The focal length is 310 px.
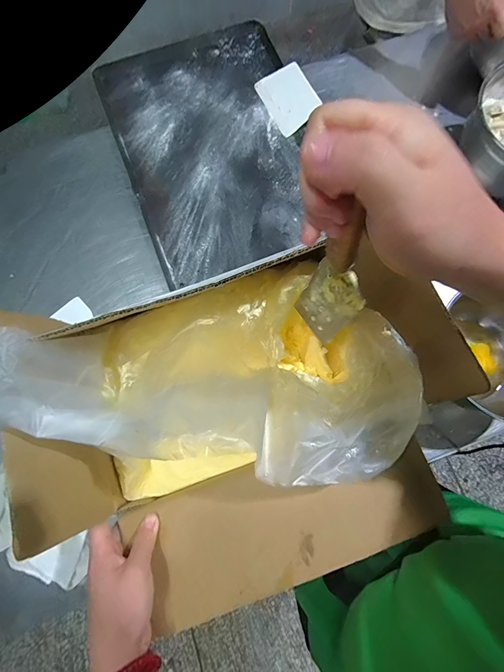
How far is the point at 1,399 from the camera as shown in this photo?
0.890 feet

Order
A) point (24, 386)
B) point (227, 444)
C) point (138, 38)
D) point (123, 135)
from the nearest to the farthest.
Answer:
point (227, 444) < point (24, 386) < point (123, 135) < point (138, 38)

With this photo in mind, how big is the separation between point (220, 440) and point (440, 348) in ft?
0.76

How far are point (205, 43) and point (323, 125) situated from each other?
2.558ft

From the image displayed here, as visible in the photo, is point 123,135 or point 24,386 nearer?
point 24,386

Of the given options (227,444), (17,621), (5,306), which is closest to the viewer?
(227,444)

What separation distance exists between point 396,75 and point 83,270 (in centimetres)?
83.3

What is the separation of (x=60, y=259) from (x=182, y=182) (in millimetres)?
288

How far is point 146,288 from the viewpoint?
1.948ft

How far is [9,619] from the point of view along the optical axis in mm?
1082

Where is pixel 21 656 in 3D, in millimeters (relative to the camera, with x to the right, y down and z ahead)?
(-796, 1108, 1070)

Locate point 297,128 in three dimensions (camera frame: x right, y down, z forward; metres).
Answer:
(0.094, -0.430, 0.643)

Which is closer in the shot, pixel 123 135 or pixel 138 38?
pixel 123 135

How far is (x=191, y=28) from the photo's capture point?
147.5 centimetres

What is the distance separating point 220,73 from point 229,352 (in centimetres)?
67.8

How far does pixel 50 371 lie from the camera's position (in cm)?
32.9

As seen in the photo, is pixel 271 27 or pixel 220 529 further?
pixel 271 27

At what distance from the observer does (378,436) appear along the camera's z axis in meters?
0.31

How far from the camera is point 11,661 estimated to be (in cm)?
106.0

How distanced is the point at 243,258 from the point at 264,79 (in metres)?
0.40

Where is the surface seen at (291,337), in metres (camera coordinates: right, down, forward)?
(0.065, 0.002, 0.506)

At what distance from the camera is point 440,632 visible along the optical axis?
240 millimetres

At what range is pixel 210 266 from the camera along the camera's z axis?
601 mm
